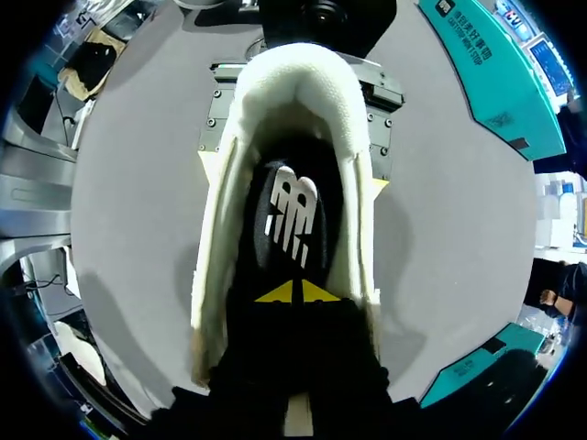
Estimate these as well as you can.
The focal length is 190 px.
[INFO] distant one of the point at <229, 187>, the dark insole at <289, 215>: the dark insole at <289, 215>
[INFO] depth to the point at <155, 213>: 15.4 centimeters
[INFO] the point at <392, 194> camera depth: 16.5 centimeters
[INFO] greater camera distance (the point at <228, 171>, the point at <159, 137>): the point at <159, 137>
